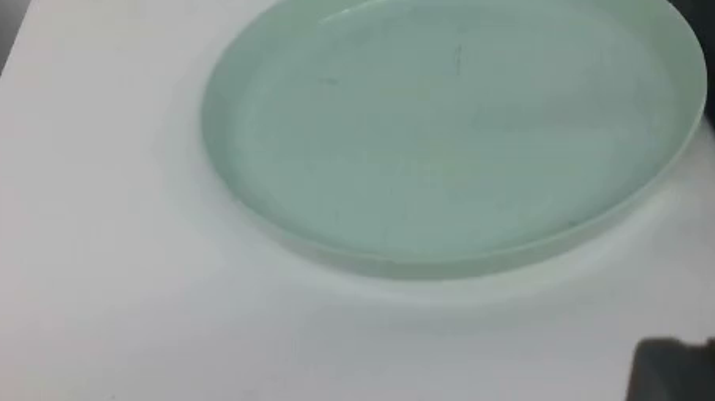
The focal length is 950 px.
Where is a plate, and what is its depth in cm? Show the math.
Location: (441, 112)
Edges: (202, 110), (701, 110)
Span in pixels = 701 − 202 = 499 px
Actual span ≈ 20.6 cm
Depth = focal length × actual span / span in pixels = 950 × 20.6 / 499 = 39.2 cm
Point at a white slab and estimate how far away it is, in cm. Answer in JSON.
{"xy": [118, 367], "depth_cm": 33.7}
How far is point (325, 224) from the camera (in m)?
0.38
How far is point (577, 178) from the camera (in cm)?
37.7
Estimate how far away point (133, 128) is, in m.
0.44
